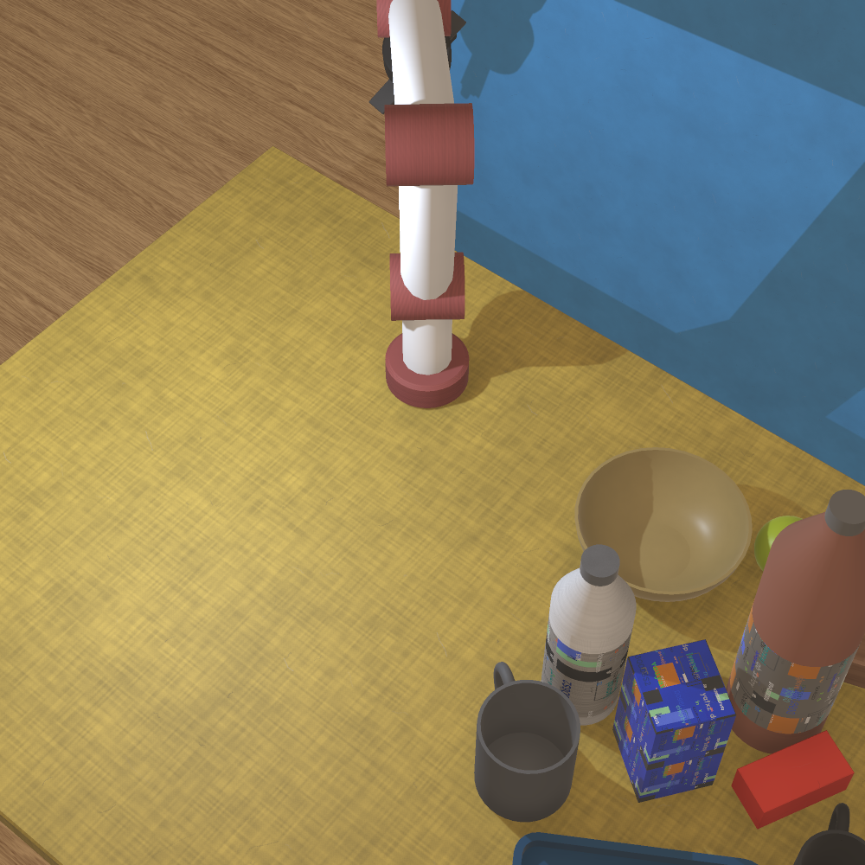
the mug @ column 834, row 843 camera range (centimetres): 123
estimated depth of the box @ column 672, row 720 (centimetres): 122
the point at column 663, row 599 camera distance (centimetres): 138
